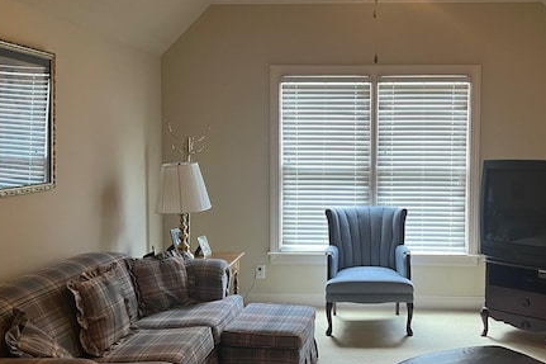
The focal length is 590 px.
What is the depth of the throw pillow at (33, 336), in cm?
256.6
